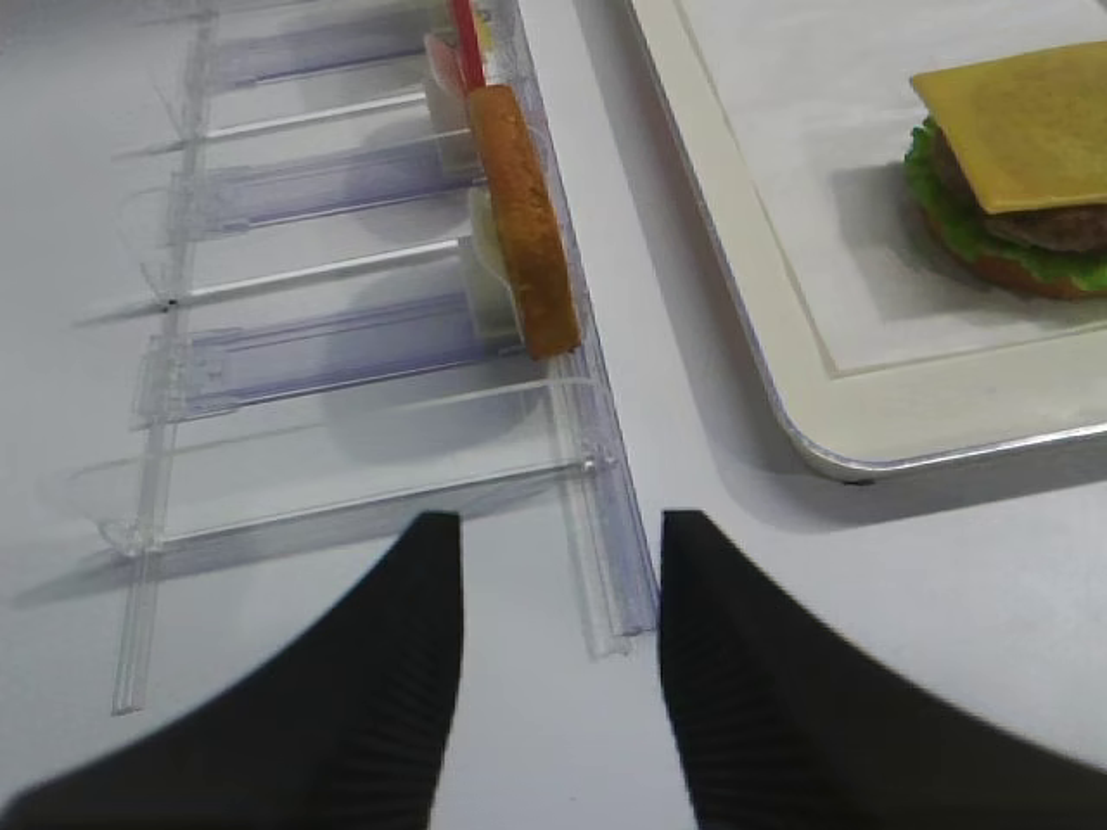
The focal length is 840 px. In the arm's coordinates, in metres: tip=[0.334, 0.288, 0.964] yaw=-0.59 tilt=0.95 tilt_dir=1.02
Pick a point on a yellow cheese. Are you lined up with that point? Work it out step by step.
Yellow cheese: pixel (1024, 116)
Where the gripper would land if lowered vertically: (586, 763)
Offset right in the image ≈ 0.173 m
Offset up in the image ≈ 0.216 m
Image right, in the arm's axes = (cos(yaw), sin(yaw)) = (cos(-0.59), sin(-0.59)) = (0.831, -0.556)
Image up, in the arm's axes = (-sin(yaw), cos(yaw)) = (0.556, 0.831)
Move = offset right × image right + offset up × image up = 0.173 × (0.831, -0.556) + 0.216 × (0.556, 0.831) = (0.264, 0.083) m
Goal = tip + move = (0.334, 0.288) + (0.264, 0.083) = (0.598, 0.371) m
Distance to move = √(0.264² + 0.083²) = 0.277 m
Lined up (within 0.02 m)? 0.277 ≥ 0.02, so no
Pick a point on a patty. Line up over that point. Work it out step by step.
Patty: pixel (1059, 229)
Where the gripper would land if lowered vertically: (586, 763)
Offset right in the image ≈ 0.174 m
Offset up in the image ≈ 0.167 m
Image right, in the arm's axes = (cos(yaw), sin(yaw)) = (cos(-0.59), sin(-0.59)) = (0.831, -0.556)
Image up, in the arm's axes = (-sin(yaw), cos(yaw)) = (0.556, 0.831)
Move = offset right × image right + offset up × image up = 0.174 × (0.831, -0.556) + 0.167 × (0.556, 0.831) = (0.237, 0.042) m
Goal = tip + move = (0.334, 0.288) + (0.237, 0.042) = (0.571, 0.330) m
Distance to move = √(0.237² + 0.042²) = 0.241 m
Already lined up (within 0.02 m)? 0.241 ≥ 0.02, so no
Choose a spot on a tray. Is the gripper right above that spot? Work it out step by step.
Tray: pixel (902, 415)
Where the gripper would land if lowered vertically: (586, 763)
Offset right in the image ≈ 0.118 m
Offset up in the image ≈ 0.114 m
Image right, in the arm's axes = (cos(yaw), sin(yaw)) = (cos(-0.59), sin(-0.59)) = (0.831, -0.556)
Image up, in the arm's axes = (-sin(yaw), cos(yaw)) = (0.556, 0.831)
Move = offset right × image right + offset up × image up = 0.118 × (0.831, -0.556) + 0.114 × (0.556, 0.831) = (0.161, 0.029) m
Goal = tip + move = (0.334, 0.288) + (0.161, 0.029) = (0.495, 0.317) m
Distance to move = √(0.161² + 0.029²) = 0.164 m
Lined up (within 0.02 m)? 0.164 ≥ 0.02, so no
